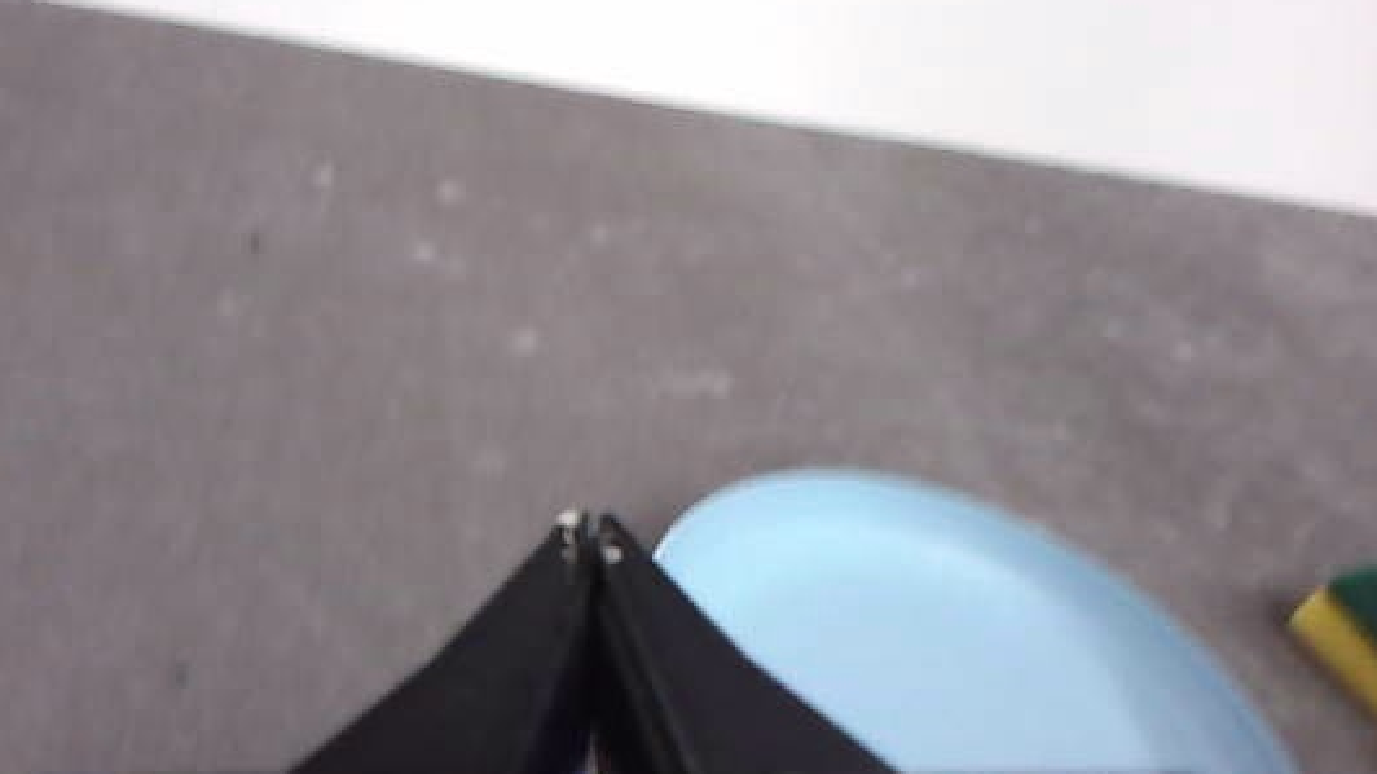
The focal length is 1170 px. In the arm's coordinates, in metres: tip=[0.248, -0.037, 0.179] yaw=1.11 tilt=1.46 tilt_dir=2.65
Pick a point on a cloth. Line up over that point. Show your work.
Cloth: pixel (1357, 632)
Going straight down, the gripper lands: below the picture
Gap right in the picture ≈ 0.319 m
Gap up in the picture ≈ 0.222 m
Picture right, in the arm's axes = (cos(yaw), sin(yaw)) = (cos(1.11), sin(1.11)) = (0.445, 0.896)
Picture up, in the arm's axes = (-sin(yaw), cos(yaw)) = (-0.896, 0.445)
Move = gap right × picture right + gap up × picture up = 0.319 × (0.445, 0.896) + 0.222 × (-0.896, 0.445) = (-0.057, 0.385) m
Goal = tip + move = (0.248, -0.037) + (-0.057, 0.385) = (0.191, 0.348) m
Distance to move = √((-0.057)² + 0.385²) = 0.389 m
Lined up to begin with (within 0.02 m)? 0.389 ≥ 0.02, so no
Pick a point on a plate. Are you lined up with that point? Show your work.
Plate: pixel (958, 638)
Going straight down, the gripper lands: below the picture
Gap right in the picture ≈ 0.164 m
Gap up in the picture ≈ 0.198 m
Picture right, in the arm's axes = (cos(yaw), sin(yaw)) = (cos(1.11), sin(1.11)) = (0.445, 0.896)
Picture up, in the arm's axes = (-sin(yaw), cos(yaw)) = (-0.896, 0.445)
Move = gap right × picture right + gap up × picture up = 0.164 × (0.445, 0.896) + 0.198 × (-0.896, 0.445) = (-0.104, 0.235) m
Goal = tip + move = (0.248, -0.037) + (-0.104, 0.235) = (0.144, 0.198) m
Distance to move = √((-0.104)² + 0.235²) = 0.257 m
Lined up (within 0.02 m)? 0.257 ≥ 0.02, so no
